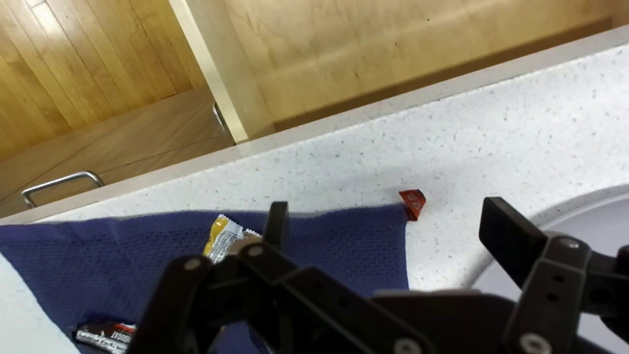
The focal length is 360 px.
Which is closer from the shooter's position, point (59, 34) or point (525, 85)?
point (525, 85)

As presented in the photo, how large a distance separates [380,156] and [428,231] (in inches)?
2.91

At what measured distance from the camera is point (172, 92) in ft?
3.707

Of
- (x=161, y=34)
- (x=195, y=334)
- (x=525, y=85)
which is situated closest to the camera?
(x=195, y=334)

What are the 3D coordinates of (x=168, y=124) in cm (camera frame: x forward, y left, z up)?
(65.7, 27.3, 8.9)

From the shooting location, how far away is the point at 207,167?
26.4 cm

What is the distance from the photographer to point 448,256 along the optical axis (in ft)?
0.924

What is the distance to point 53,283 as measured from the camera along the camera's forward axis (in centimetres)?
31.8

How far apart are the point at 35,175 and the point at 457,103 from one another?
74.3 centimetres

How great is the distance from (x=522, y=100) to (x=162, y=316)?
0.748 ft

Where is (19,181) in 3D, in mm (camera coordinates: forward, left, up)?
(658, 546, -15)

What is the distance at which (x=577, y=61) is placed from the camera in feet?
0.690

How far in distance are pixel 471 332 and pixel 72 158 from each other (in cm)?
79.1

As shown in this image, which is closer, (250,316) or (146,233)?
(250,316)

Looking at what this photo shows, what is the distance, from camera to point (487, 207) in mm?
152

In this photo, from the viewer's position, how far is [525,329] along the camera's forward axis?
0.237 ft

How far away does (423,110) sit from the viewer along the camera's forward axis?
0.230 m
